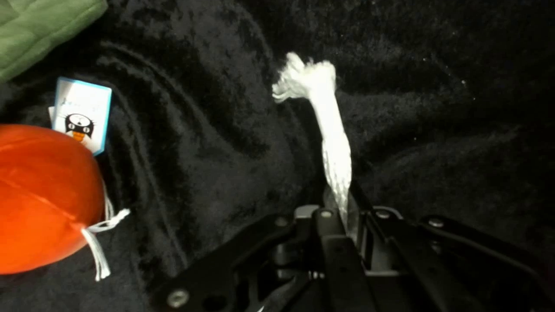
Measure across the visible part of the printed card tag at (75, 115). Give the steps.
Physical size ≈ 3.9 cm
Edges: (48, 110), (107, 122)
Size in pixels = √((107 - 48)² + (122 - 110)²) = 60 px
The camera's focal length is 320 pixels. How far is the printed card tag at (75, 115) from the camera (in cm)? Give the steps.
Depth = focal length × physical size / size in pixels = 320 × 3.9 / 60 = 20.8 cm
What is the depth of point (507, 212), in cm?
18.5
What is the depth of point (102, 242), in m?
0.208
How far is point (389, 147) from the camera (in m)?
0.186
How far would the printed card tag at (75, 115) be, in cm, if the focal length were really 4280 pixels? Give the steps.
Depth = focal length × physical size / size in pixels = 4280 × 3.9 / 60 = 278.2 cm
